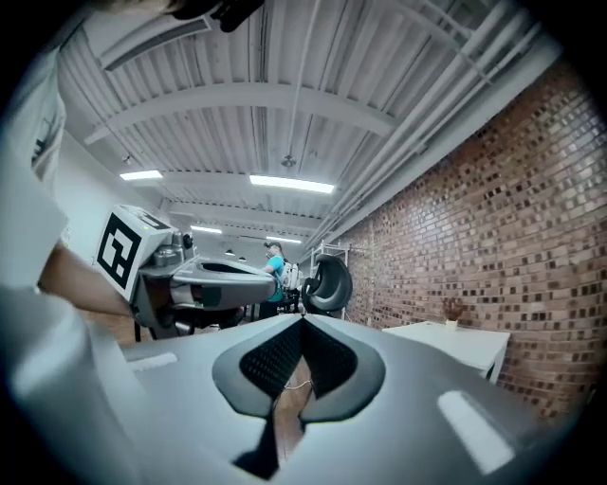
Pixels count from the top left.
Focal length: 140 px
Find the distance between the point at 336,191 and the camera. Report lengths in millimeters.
2843 millimeters
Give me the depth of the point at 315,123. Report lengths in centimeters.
151.1 centimeters
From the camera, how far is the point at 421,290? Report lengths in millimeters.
1234 millimeters
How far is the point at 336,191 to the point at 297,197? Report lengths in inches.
38.0 inches
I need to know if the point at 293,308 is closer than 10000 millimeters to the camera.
Yep
